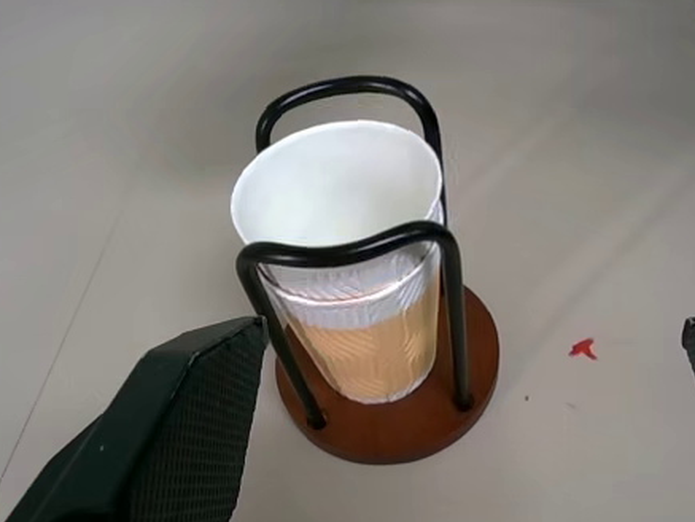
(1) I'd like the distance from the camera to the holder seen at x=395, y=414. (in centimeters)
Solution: Close to 27.6cm.
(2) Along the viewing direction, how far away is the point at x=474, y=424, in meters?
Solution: Roughly 0.274m from the viewpoint.
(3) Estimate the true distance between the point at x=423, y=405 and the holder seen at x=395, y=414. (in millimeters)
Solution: The distance is about 13mm.
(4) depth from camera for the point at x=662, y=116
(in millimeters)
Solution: The camera is 377mm from the point at x=662, y=116.
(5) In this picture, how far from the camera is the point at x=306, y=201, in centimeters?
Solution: Roughly 24.5cm.
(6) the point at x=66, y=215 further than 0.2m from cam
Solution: Yes.
